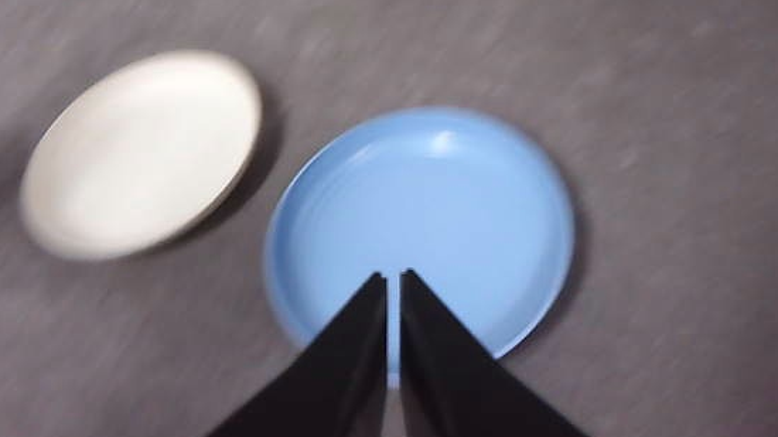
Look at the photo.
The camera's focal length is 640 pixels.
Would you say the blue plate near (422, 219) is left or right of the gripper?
Right.
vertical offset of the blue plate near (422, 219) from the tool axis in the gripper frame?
Down: 13.9 cm.
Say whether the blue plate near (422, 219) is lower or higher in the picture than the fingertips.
Higher.
